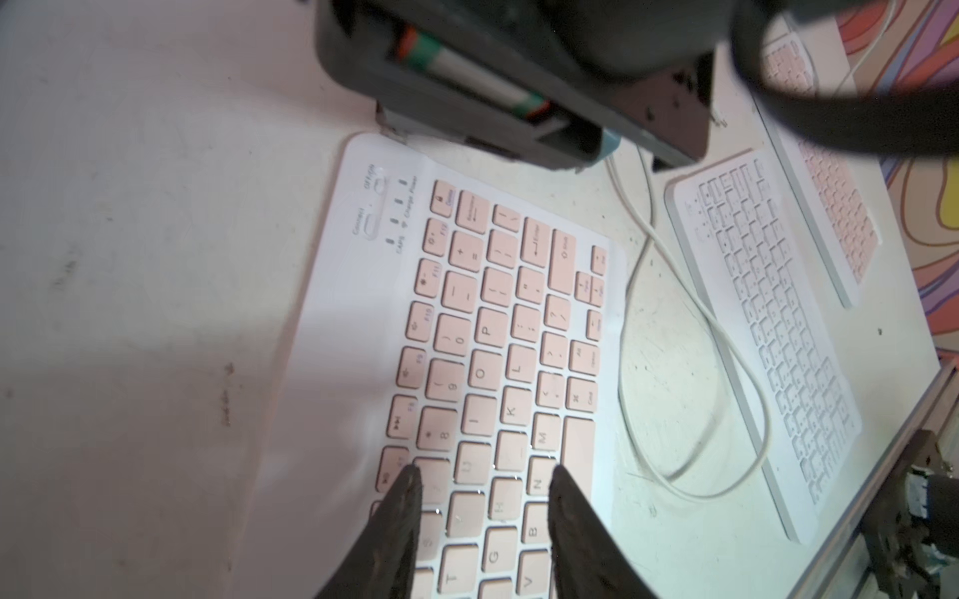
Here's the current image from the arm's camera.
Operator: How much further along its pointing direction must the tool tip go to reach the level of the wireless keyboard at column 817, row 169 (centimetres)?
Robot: 28.6
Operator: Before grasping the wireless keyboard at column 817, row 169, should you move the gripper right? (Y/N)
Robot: Y
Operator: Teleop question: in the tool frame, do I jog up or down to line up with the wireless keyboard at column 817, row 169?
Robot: up
